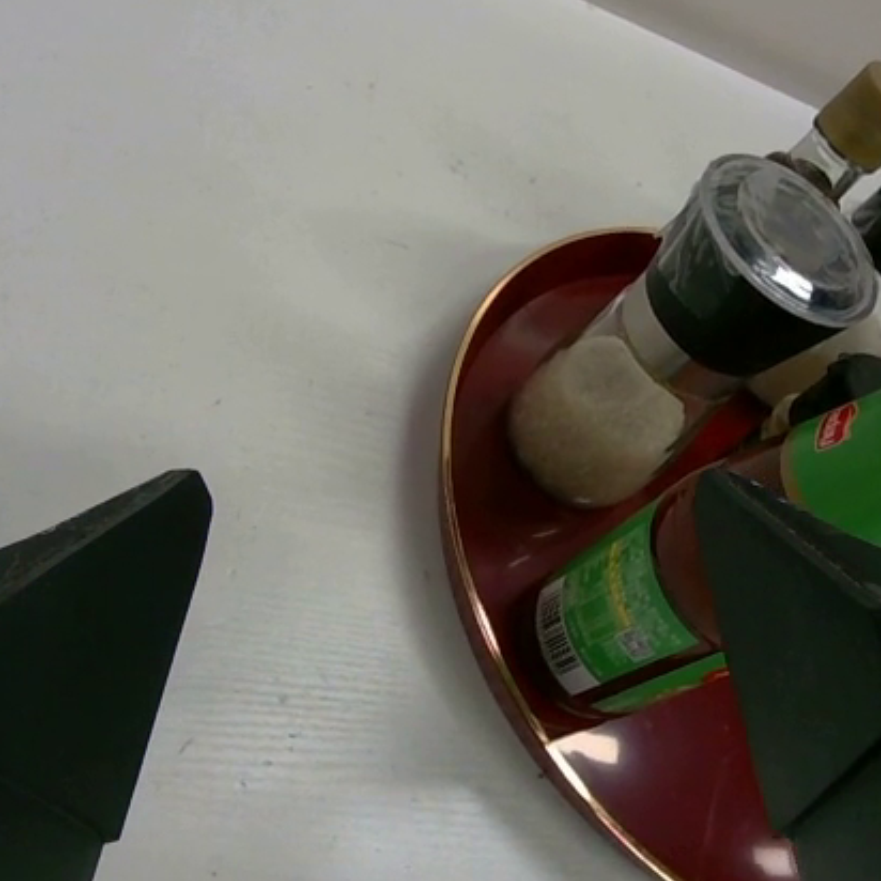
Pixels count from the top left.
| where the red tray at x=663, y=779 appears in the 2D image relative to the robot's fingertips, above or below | Below. |
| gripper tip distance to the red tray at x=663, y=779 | 18.7 centimetres. |
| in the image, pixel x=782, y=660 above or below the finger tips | Below. |
